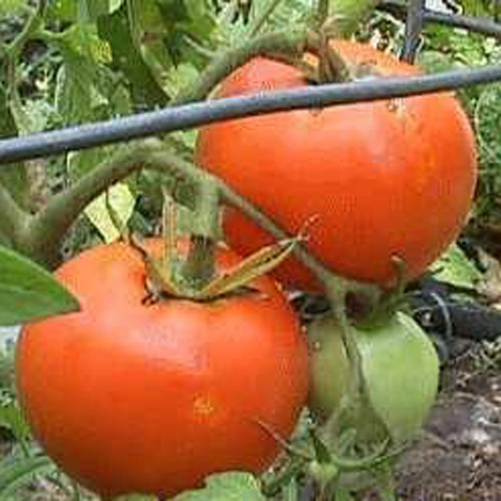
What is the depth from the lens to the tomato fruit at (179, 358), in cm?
61.7
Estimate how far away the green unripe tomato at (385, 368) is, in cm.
63.9
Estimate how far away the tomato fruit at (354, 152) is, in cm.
62.1
